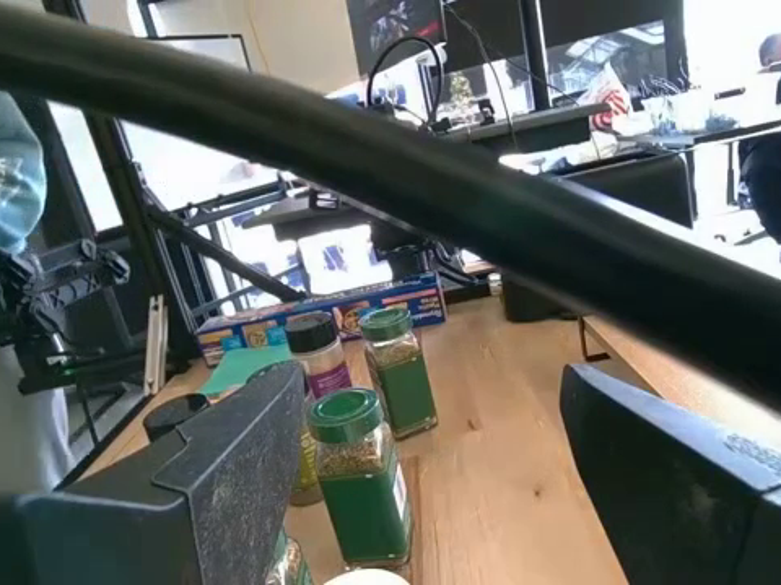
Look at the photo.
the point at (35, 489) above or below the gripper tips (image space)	below
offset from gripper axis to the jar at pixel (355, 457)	3cm left, then 14cm down
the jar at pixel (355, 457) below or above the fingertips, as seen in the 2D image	below
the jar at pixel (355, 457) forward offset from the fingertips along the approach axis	16cm
